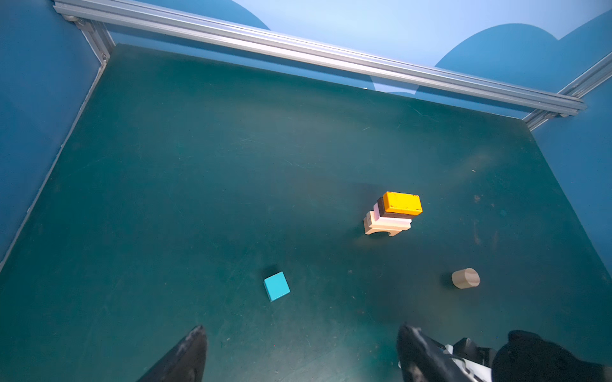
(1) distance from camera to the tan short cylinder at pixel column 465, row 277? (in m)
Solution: 0.375 metres
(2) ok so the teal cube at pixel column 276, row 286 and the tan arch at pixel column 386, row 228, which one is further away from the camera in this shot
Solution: the tan arch
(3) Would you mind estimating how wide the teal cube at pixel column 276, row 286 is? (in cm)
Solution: 3.2 centimetres
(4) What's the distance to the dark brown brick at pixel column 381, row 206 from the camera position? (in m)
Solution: 0.351 metres
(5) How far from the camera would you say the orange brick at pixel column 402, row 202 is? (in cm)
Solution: 33.9 centimetres
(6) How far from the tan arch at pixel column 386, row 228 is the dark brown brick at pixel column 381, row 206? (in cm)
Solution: 5.1 centimetres
